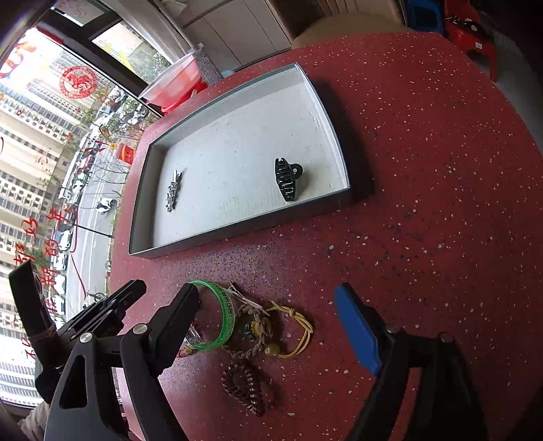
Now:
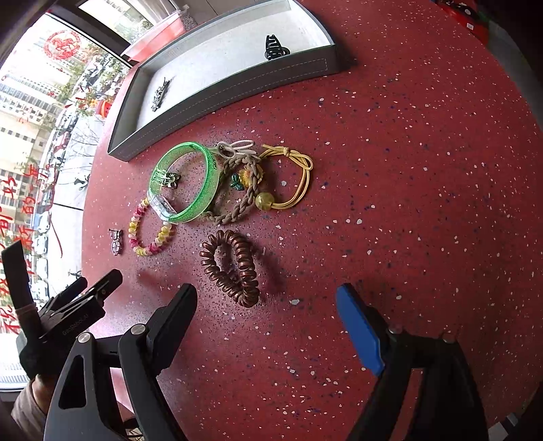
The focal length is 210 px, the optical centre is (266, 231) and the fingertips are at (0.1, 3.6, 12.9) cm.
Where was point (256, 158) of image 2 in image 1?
[266, 313]
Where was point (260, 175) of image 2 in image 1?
[268, 330]
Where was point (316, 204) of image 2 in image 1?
[313, 356]
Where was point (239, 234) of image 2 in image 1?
[251, 365]
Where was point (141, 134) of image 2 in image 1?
[159, 250]
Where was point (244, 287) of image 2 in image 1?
[253, 402]
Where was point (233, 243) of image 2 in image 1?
[245, 372]
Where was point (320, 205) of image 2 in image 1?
[316, 357]
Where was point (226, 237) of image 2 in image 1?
[241, 367]
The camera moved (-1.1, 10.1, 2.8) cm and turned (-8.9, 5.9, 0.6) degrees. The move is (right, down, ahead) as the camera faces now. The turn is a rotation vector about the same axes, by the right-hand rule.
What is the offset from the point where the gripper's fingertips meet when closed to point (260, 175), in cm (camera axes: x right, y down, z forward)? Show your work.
Same point in image 1: (268, 330)
Lens distortion: too large to triangulate
Depth ≈ 14.8 cm
Right of the camera = (x - centre x) × depth / focal length = (260 - 266) × 14.8 / 210 = -0.4 cm
Down from the camera = (y - centre y) × depth / focal length = (175 - 231) × 14.8 / 210 = -3.9 cm
Offset = (right, down, depth) - fingertips = (-0.4, -3.9, 14.8) - (0.1, 3.6, 12.9) = (-0.5, -7.5, 1.9) cm
Between the fingers? no
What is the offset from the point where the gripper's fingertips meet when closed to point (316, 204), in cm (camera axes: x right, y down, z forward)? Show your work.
Same point in image 1: (313, 356)
Lens distortion: too large to triangulate
Depth ≈ 14.4 cm
Right of the camera ≈ 3.6 cm
Down from the camera ≈ -1.9 cm
Offset = (right, down, depth) - fingertips = (3.6, -1.9, 14.4) - (0.1, 3.6, 12.9) = (3.5, -5.5, 1.5) cm
Between the fingers? no
